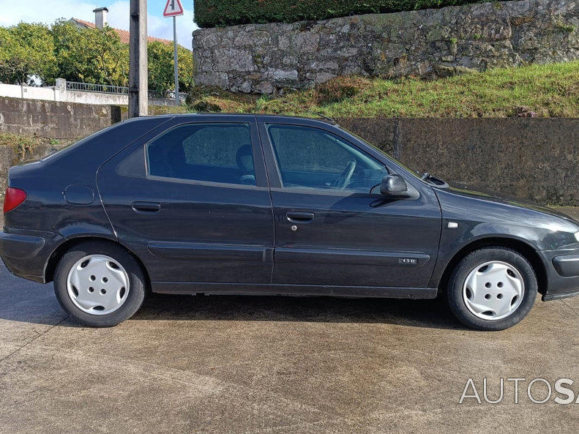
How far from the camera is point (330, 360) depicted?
140 inches

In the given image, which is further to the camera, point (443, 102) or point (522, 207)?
point (443, 102)

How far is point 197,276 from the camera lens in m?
4.09

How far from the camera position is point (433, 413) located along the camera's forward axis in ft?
9.55

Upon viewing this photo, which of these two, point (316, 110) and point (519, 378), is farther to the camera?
point (316, 110)

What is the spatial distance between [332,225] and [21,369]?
7.25ft

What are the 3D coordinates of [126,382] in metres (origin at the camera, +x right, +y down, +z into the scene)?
(-0.95, 0.96, 3.21)

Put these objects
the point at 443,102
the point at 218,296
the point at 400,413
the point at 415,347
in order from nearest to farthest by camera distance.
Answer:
the point at 400,413 < the point at 415,347 < the point at 218,296 < the point at 443,102

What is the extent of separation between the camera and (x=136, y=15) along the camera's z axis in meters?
8.03

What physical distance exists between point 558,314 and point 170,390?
3.24 metres

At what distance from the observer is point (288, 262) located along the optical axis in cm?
402

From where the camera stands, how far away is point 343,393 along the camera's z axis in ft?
10.2

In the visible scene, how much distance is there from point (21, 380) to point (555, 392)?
10.1ft

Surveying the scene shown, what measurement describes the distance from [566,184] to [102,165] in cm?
827

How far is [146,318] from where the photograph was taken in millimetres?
4322

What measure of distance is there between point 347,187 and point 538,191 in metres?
6.87

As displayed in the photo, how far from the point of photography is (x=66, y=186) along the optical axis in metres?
4.04

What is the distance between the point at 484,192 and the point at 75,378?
3313 mm

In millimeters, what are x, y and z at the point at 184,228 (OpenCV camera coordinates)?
(-762, 85, 4014)

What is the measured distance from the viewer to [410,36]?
1314 cm

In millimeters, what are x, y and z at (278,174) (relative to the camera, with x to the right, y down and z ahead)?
(-81, -312, 4051)

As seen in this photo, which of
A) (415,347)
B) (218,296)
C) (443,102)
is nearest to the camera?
(415,347)

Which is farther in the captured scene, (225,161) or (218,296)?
(218,296)
